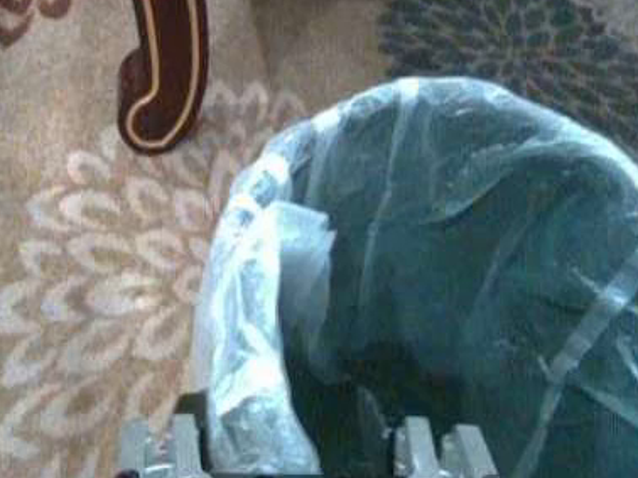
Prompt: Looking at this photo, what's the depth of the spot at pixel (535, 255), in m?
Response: 0.318 m

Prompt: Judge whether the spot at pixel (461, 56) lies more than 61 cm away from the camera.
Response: yes

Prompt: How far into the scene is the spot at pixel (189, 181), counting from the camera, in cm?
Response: 60.2 cm

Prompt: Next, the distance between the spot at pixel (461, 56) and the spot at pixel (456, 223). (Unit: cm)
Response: 51.0 cm

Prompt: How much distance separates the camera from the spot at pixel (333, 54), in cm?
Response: 74.9 cm

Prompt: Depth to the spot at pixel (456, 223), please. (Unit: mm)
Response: 327 mm

